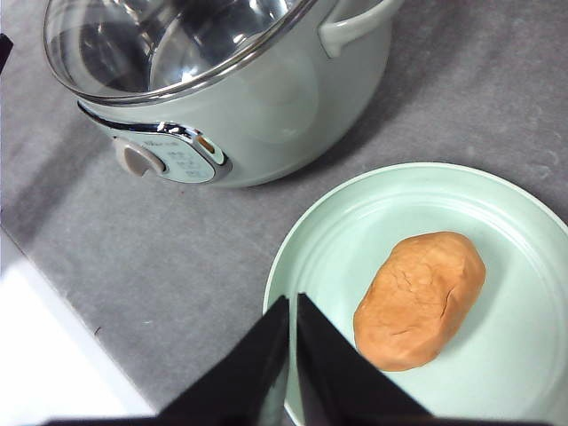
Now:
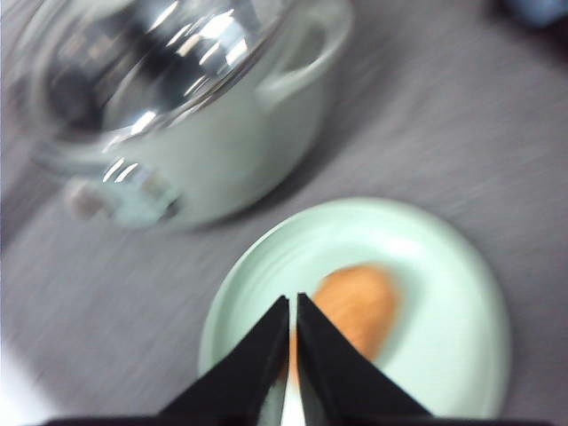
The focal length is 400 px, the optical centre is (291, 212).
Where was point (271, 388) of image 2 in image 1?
on the gripper
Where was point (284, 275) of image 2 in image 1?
[344, 243]
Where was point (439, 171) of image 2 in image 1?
[531, 125]
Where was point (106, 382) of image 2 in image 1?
[161, 340]
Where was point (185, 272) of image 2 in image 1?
[237, 232]
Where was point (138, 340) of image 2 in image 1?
[191, 300]
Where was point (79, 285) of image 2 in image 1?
[131, 242]
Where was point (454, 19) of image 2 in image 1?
out of view
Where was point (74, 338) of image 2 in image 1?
[128, 295]
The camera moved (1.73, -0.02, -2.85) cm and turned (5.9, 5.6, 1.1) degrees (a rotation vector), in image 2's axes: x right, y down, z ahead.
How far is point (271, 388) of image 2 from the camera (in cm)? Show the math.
In image 1: it moves with the camera, so can't triangulate
Estimated depth ≈ 8.1 cm
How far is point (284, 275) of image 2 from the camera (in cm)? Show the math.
In image 1: (344, 243)
Lens distortion: small
Without the rotation = (344, 243) rotated by (-5.9, -5.6, -1.1) degrees = (306, 284)
Shift in x = 306 - 284 = 22 px
Pixels from centre = 306 - 291 = 15 px
Depth = (focal length · move right - pixels from centre · move ahead) / shift = (400 · 1.73 - 15 · (-2.85)) / 22 = (692 - (-42.75)) / 22 = 734.75 / 22 = 33.4 cm
